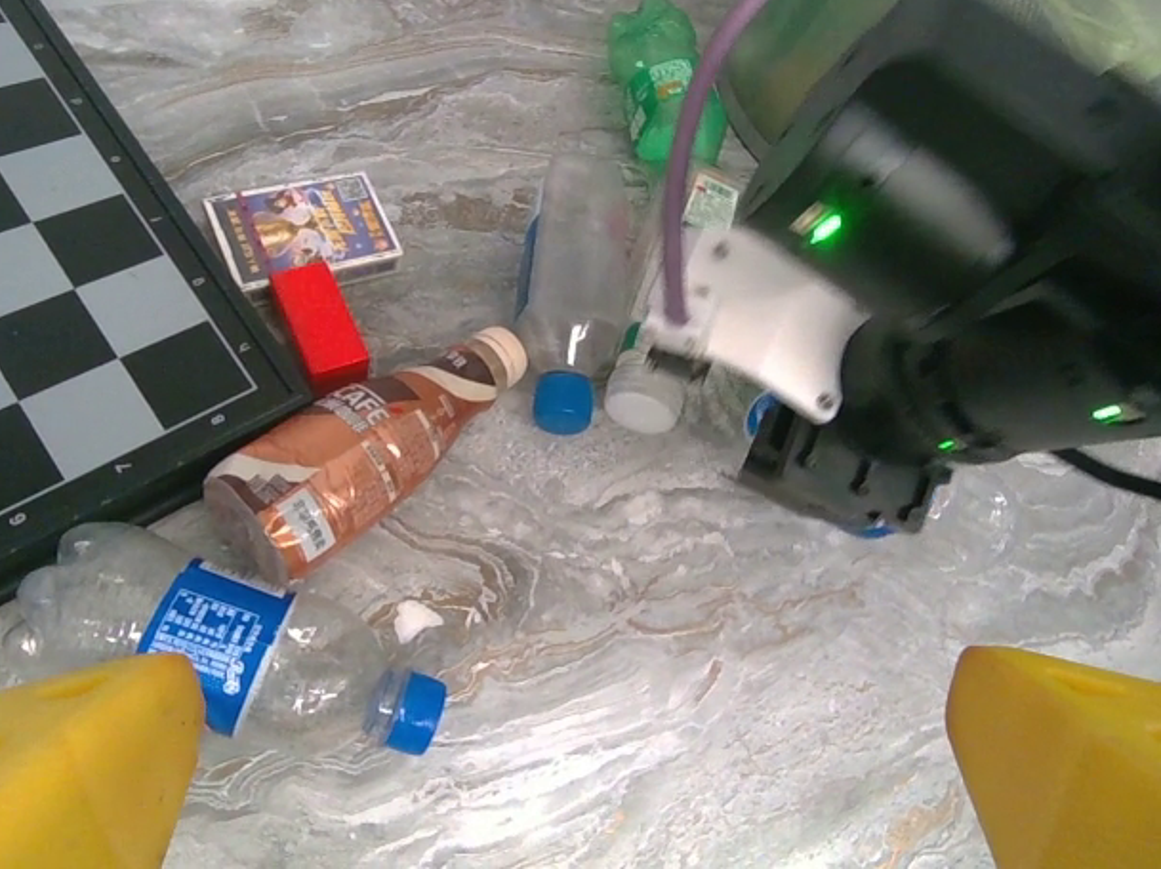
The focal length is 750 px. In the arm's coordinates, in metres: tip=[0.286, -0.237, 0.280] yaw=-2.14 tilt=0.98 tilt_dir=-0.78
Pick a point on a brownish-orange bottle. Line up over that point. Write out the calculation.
Brownish-orange bottle: at (370, 460)
Spot straight below the gripper: (392, 781)
Error right in the picture ≈ -0.026 m
Error up in the picture ≈ 0.119 m
Picture right, in the arm's axes = (cos(yaw), sin(yaw)) = (cos(-2.14), sin(-2.14)) = (-0.539, -0.842)
Picture up, in the arm's axes = (-sin(yaw), cos(yaw)) = (0.842, -0.539)
Move = error right · picture right + error up · picture up = -0.026 · (-0.539, -0.842) + 0.119 · (0.842, -0.539) = (0.114, -0.042) m
Goal = tip + move = (0.286, -0.237) + (0.114, -0.042) = (0.400, -0.279) m
Length of the move = √(0.114² + (-0.042)²) = 0.121 m
Lined up before the move (within 0.02 m)? 0.121 ≥ 0.02, so no
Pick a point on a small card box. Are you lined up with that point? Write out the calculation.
Small card box: at (304, 222)
Spot straight below the gripper: (392, 781)
Error right in the picture ≈ -0.077 m
Error up in the picture ≈ 0.265 m
Picture right, in the arm's axes = (cos(yaw), sin(yaw)) = (cos(-2.14), sin(-2.14)) = (-0.539, -0.842)
Picture up, in the arm's axes = (-sin(yaw), cos(yaw)) = (0.842, -0.539)
Move = error right · picture right + error up · picture up = -0.077 · (-0.539, -0.842) + 0.265 · (0.842, -0.539) = (0.265, -0.078) m
Goal = tip + move = (0.286, -0.237) + (0.265, -0.078) = (0.551, -0.315) m
Length of the move = √(0.265² + (-0.078)²) = 0.276 m
Lined up (within 0.02 m)? 0.276 ≥ 0.02, so no
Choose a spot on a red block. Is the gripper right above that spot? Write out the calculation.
Red block: at (319, 321)
Spot straight below the gripper: (392, 781)
Error right in the picture ≈ -0.058 m
Error up in the picture ≈ 0.199 m
Picture right, in the arm's axes = (cos(yaw), sin(yaw)) = (cos(-2.14), sin(-2.14)) = (-0.539, -0.842)
Picture up, in the arm's axes = (-sin(yaw), cos(yaw)) = (0.842, -0.539)
Move = error right · picture right + error up · picture up = -0.058 · (-0.539, -0.842) + 0.199 · (0.842, -0.539) = (0.199, -0.058) m
Goal = tip + move = (0.286, -0.237) + (0.199, -0.058) = (0.485, -0.295) m
Length of the move = √(0.199² + (-0.058)²) = 0.207 m
Lined up (within 0.02 m)? 0.207 ≥ 0.02, so no
